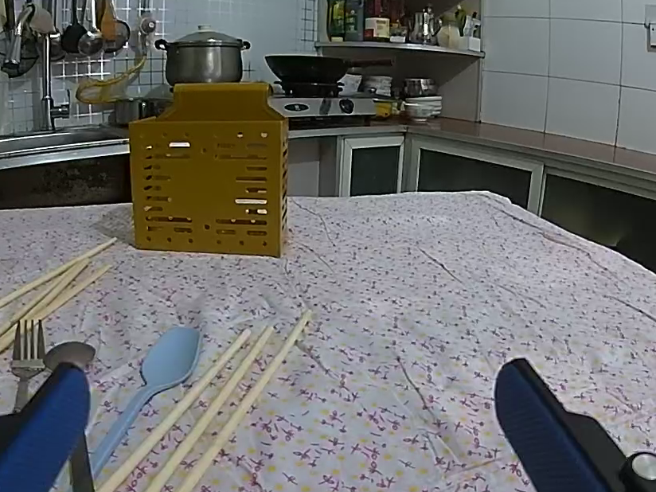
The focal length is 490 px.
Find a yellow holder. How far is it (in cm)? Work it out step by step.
Position in the image: (210, 162)
Edge pixels: (131, 169), (287, 169)
Span in pixels = 287 − 131 = 156 px
True span ≈ 15.4 cm
Depth = focal length × true span / span in pixels = 490 × 15.4 / 156 = 48.4 cm
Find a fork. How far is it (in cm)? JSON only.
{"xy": [29, 334], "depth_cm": 30.5}
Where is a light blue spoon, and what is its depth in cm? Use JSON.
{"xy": [170, 363], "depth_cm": 28.1}
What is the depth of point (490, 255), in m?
0.466
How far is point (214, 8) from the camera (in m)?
1.773
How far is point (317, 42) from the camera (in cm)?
210.3
